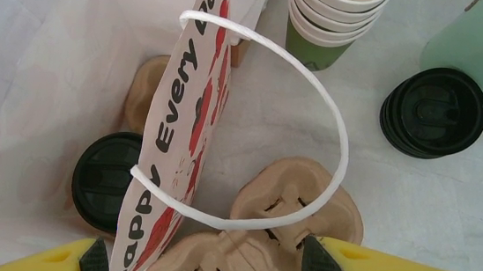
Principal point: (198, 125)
### Using the camera's axis convention (x forward, y right, z up), give the vector in centimeters that goes from the gripper's fingertips to the pulp cup carrier.
(21.3, 5.3, -7.7)

### Express the takeout coffee's location in a fingertip-centered frame whose axes match the camera (x forward, y right, z up). Units: centimeters.
(20.8, -8.3, -1.4)

